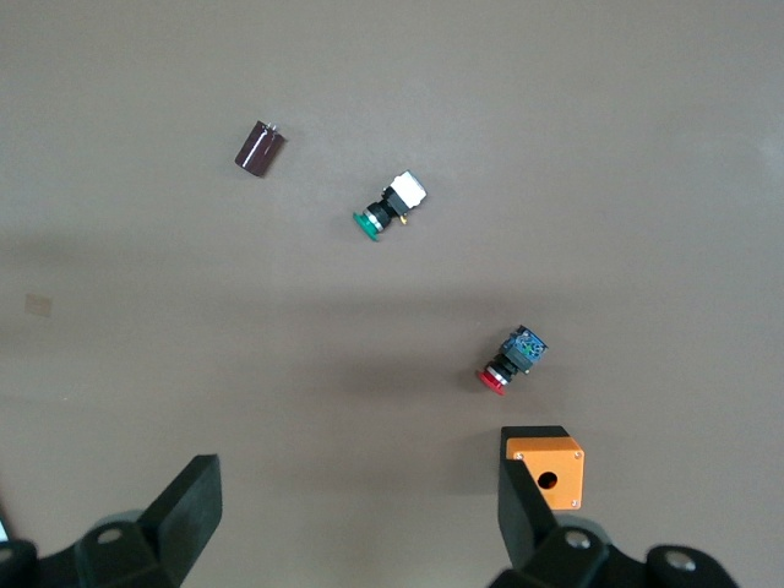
Input: Distance between the red-capped button near [508, 361] and the dark cylinder near [260, 147] please
[cm]
Output: roughly 35.9 cm
Input: Distance between the orange box near [545, 463] and the green-capped button near [390, 207] please
[cm]
Output: roughly 32.5 cm
Input: I'd like to know the width of the dark cylinder. [cm]
Output: roughly 3.4 cm
Input: Compute the real length of the dark cylinder. [cm]
Output: roughly 5.4 cm
